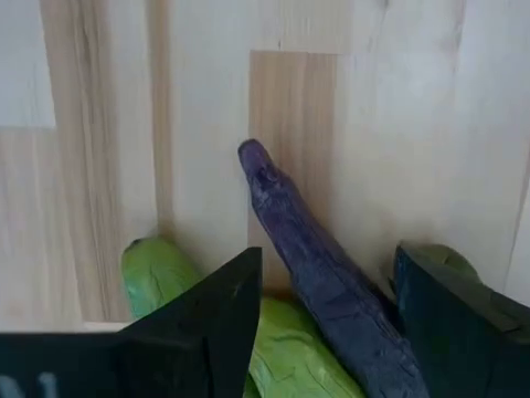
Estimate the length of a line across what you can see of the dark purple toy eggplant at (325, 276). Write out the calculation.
Physical span: about 2.8 cm
Edge pixels: (296, 294), (351, 260)
Apparent span = sqrt((351 - 296)^2 + (294 - 260)^2) = 65 px
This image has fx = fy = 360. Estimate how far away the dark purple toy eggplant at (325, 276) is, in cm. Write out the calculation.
Depth = focal length * physical span / apparent span = 360 * 2.8 / 65 = 15.5 cm
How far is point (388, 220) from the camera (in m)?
0.172
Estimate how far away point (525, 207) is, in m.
0.171
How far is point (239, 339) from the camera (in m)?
0.077
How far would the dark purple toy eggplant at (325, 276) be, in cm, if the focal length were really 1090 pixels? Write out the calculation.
Depth = focal length * physical span / apparent span = 1090 * 2.8 / 65 = 47.0 cm
